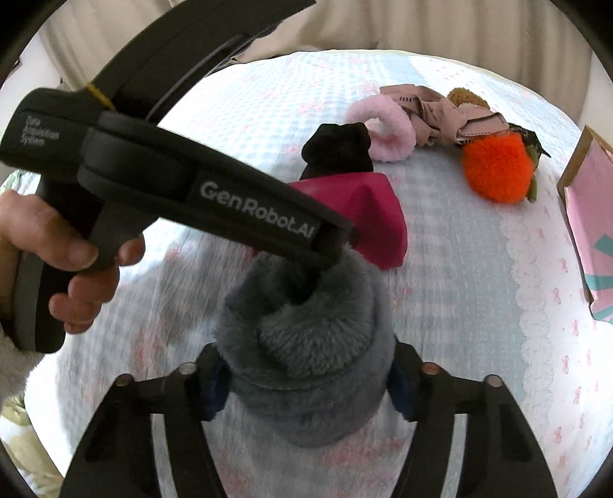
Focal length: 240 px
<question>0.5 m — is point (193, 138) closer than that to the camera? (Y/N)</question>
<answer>Y</answer>
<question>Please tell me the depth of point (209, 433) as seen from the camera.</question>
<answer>0.116 m</answer>
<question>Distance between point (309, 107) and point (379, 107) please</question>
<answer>0.143 m</answer>
